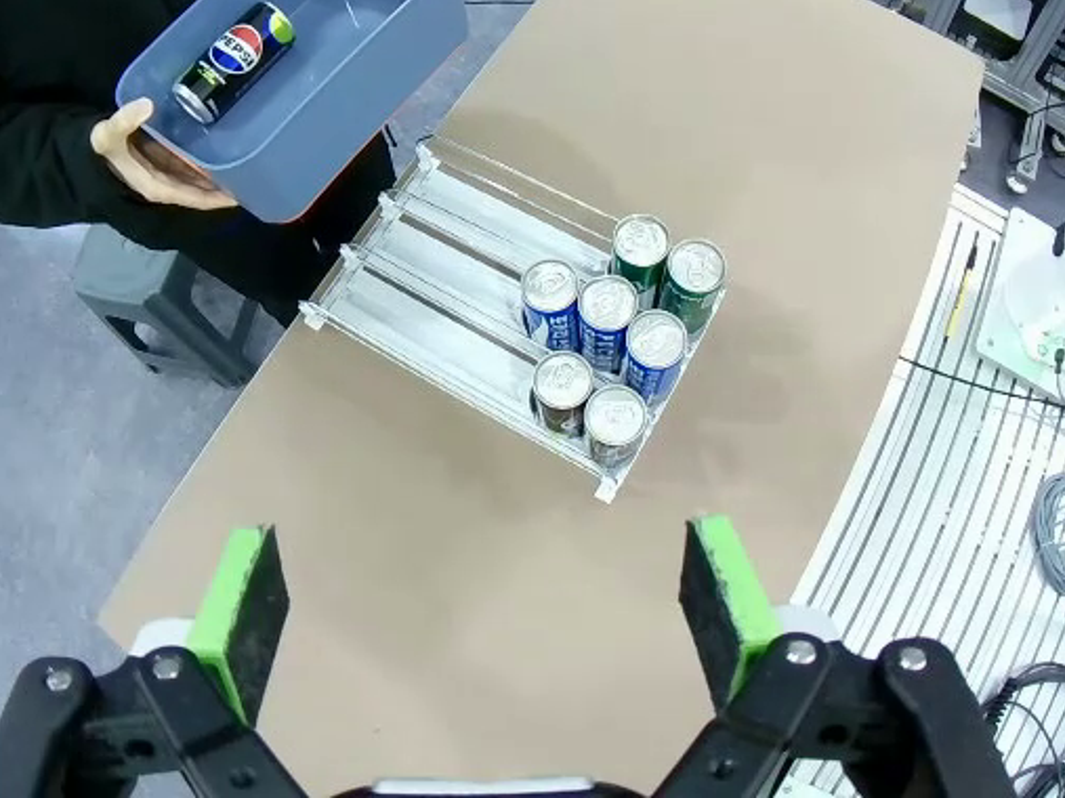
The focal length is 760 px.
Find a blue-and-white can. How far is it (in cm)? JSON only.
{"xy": [656, 341], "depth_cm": 61.5}
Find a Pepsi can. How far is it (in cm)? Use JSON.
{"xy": [236, 61], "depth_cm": 61.7}
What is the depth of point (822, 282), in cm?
76.5
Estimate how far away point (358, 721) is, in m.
0.647
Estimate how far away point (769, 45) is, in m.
0.891
